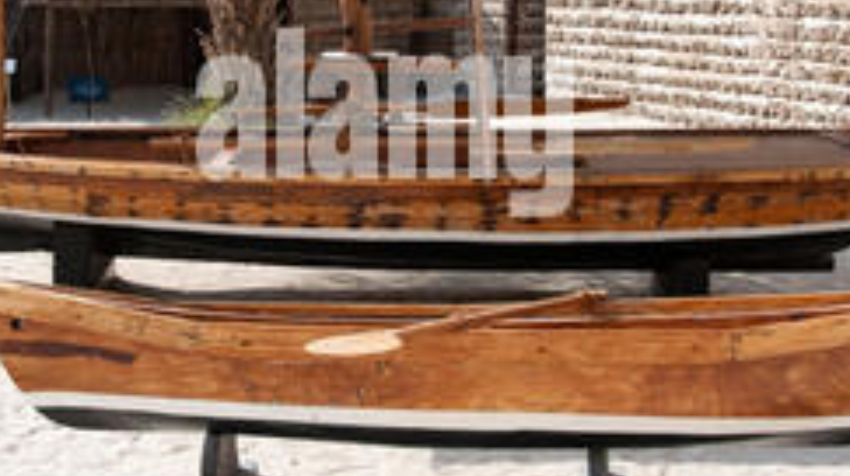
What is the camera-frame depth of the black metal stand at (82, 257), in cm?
592.2
